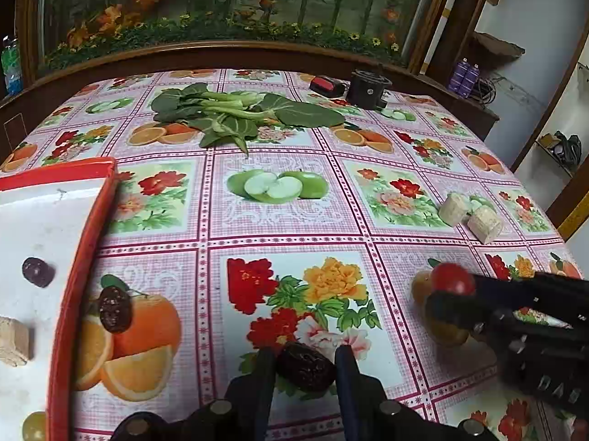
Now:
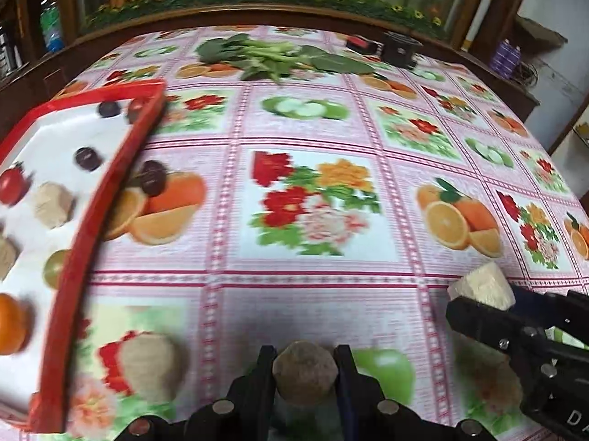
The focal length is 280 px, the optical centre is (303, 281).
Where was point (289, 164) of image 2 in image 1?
[271, 275]
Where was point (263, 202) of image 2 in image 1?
[248, 337]
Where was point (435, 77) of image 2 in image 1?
[405, 116]
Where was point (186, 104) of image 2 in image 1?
[141, 186]
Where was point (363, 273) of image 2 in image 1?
hidden
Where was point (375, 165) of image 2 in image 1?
[366, 259]
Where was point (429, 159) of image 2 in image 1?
[418, 235]
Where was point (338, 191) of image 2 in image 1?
[330, 306]
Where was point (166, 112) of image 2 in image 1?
[119, 198]
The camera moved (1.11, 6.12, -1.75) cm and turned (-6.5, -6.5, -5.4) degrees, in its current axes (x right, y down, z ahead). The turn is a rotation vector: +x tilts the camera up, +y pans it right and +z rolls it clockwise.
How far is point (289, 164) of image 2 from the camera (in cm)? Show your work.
Same point in image 1: (271, 275)
Lens distortion: too large to triangulate
Depth by eye ≈ 19.2 cm
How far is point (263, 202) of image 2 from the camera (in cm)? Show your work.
Same point in image 1: (248, 337)
Lens distortion: small
Without the rotation = (248, 337) rotated by (6.5, 6.5, 5.4) degrees = (278, 300)
Disparity in y = 300 - 202 = 98 px
Pixels from centre = 300 - 281 = 19 px
Depth = (focal length · move down - pixels from centre · move ahead) / disparity = (280 · 6.12 - 19 · (-1.75)) / 98 = (1713.6 - (-33.25)) / 98 = 1746.85 / 98 = 17.8 cm
